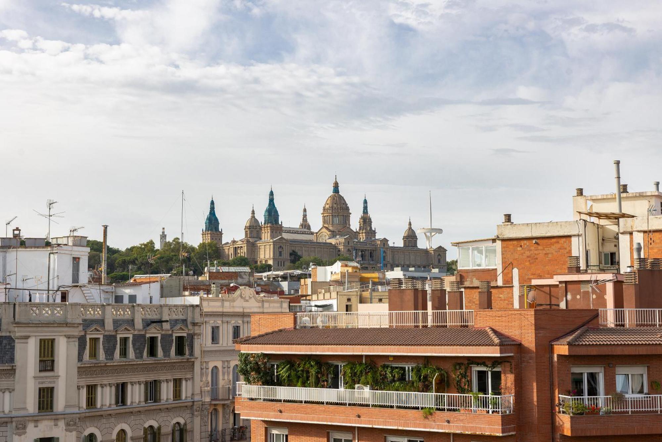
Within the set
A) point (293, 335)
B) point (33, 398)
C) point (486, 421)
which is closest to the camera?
point (486, 421)

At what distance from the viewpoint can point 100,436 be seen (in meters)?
51.0

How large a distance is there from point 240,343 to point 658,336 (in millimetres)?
14670

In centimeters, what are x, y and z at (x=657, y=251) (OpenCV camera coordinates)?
(1418, 132, 4078)

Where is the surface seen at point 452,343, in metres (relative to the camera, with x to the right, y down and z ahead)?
(3.74, 3.77, 28.94)

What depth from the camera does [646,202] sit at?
49406 mm

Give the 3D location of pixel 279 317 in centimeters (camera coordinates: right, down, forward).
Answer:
(-200, 373, 3622)

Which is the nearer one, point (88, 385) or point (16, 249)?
point (88, 385)

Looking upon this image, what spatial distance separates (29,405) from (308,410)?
20874 mm

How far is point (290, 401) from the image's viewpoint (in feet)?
108

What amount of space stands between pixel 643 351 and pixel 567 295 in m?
7.41

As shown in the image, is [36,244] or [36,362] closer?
[36,362]

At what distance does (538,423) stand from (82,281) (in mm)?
46325

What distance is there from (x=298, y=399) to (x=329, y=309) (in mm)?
42584

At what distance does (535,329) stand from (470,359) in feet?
7.51

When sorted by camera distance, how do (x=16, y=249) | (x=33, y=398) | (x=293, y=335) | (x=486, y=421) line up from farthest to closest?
1. (x=16, y=249)
2. (x=33, y=398)
3. (x=293, y=335)
4. (x=486, y=421)

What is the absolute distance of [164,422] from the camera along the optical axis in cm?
5553

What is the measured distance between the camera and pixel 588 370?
28.4 metres

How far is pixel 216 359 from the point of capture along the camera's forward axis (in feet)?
206

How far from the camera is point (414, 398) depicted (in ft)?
97.2

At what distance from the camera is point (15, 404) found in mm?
46594

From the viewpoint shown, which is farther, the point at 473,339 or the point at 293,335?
the point at 293,335

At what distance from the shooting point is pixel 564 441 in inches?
1101
